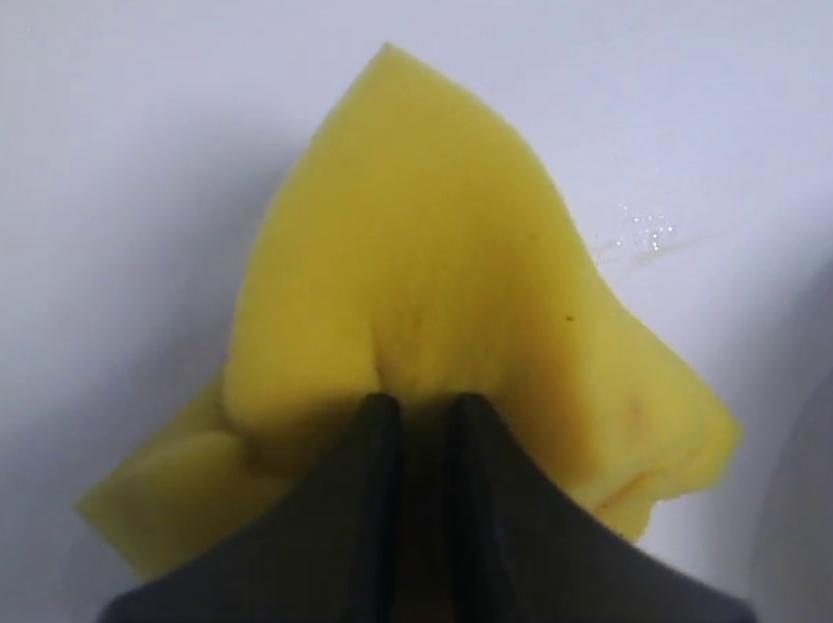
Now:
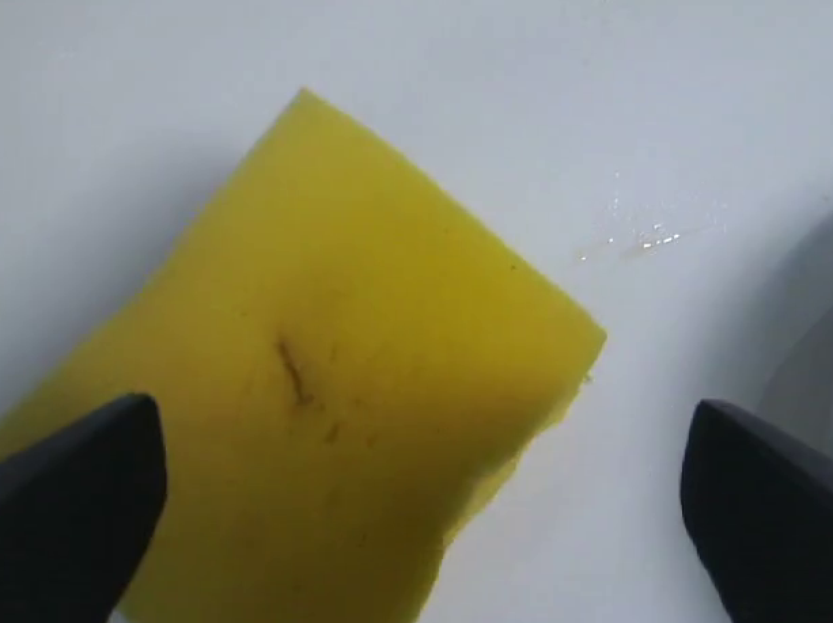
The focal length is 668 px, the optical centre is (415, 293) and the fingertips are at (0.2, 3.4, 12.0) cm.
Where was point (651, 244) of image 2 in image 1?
[665, 249]
